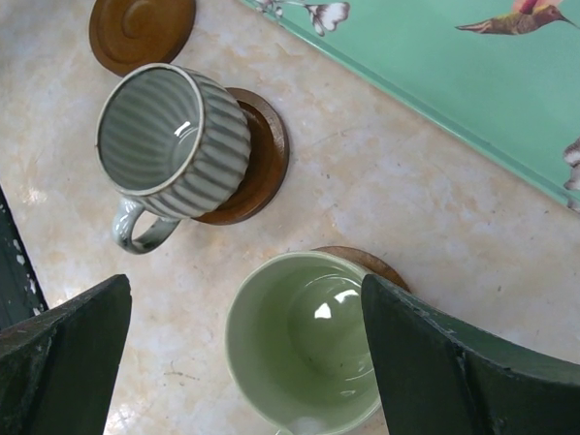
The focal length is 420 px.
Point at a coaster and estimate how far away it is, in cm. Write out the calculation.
Position in the image: (255, 193)
Edge pixels: (233, 223), (264, 100)
Apparent span = √((264 - 233)² + (223 - 100)²) = 127 px
Actual span ≈ 9.8 cm
Distance from the camera = focal length × actual span / apparent span = 420 × 9.8 / 127 = 32.4 cm
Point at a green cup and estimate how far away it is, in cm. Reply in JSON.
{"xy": [301, 369], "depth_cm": 26.9}
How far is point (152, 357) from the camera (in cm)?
34.1
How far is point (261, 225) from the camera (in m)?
0.320
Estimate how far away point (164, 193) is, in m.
0.257
